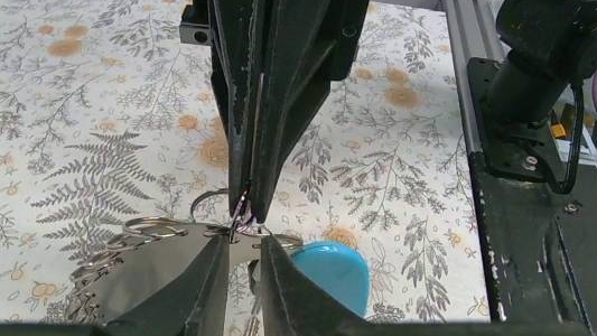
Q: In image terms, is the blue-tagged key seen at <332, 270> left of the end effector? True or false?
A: False.
